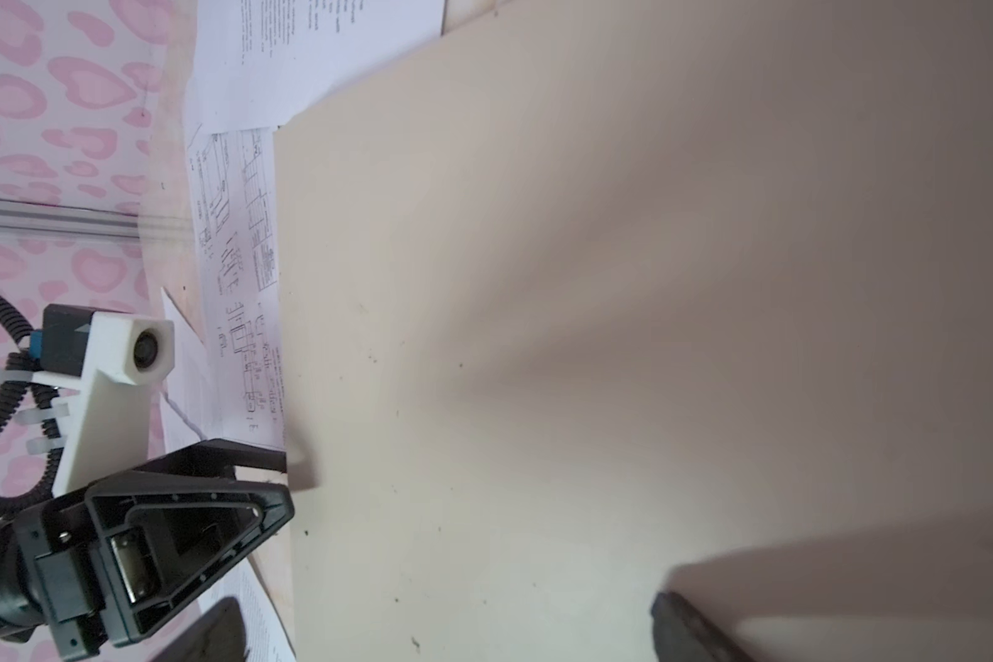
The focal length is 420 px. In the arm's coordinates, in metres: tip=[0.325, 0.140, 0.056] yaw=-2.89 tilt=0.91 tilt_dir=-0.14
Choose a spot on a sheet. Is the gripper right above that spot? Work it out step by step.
Sheet: at (276, 51)
Going straight down, the gripper lands at: (548, 553)
Offset right in the picture: about -0.182 m
Offset up in the picture: about 0.191 m
Picture right, in the arm's axes = (cos(yaw), sin(yaw)) = (cos(-2.89), sin(-2.89)) = (-0.969, -0.249)
Picture up, in the arm's axes = (-sin(yaw), cos(yaw)) = (0.249, -0.969)
Move = offset right * picture right + offset up * picture up = -0.182 * (-0.969, -0.249) + 0.191 * (0.249, -0.969) = (0.224, -0.140) m
Goal = tip + move = (0.325, 0.140) + (0.224, -0.140) = (0.549, 0.000) m
Length of the move = sqrt(0.224^2 + (-0.140)^2) = 0.264 m
Lined up (within 0.02 m)? 0.264 >= 0.02, so no
